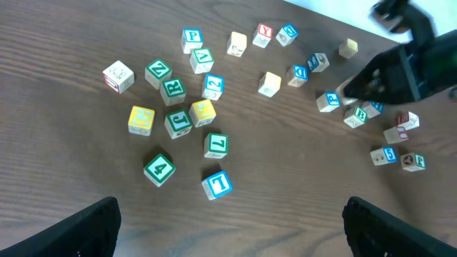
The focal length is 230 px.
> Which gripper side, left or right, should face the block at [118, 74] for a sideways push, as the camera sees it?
Left.
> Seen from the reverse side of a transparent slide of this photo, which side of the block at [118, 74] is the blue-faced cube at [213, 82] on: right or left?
Left.
